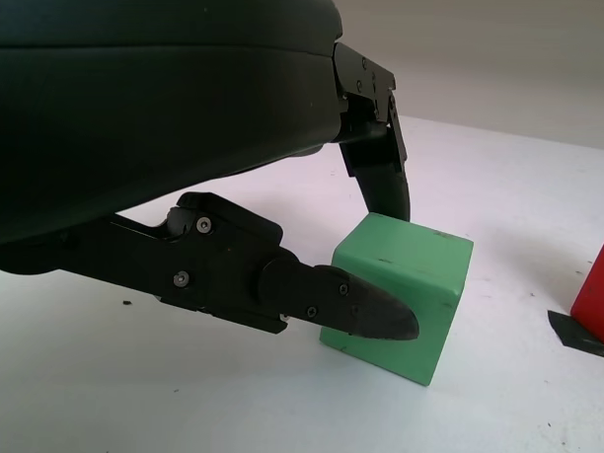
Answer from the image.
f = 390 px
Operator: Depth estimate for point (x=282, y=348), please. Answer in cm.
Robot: 16.3 cm
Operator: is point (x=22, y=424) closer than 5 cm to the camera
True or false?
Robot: false
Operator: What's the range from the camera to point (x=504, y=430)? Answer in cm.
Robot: 13.9 cm
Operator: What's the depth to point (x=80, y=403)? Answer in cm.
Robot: 13.2 cm
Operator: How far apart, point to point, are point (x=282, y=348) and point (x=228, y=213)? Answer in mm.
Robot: 91 mm
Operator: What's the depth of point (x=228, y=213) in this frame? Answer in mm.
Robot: 91 mm
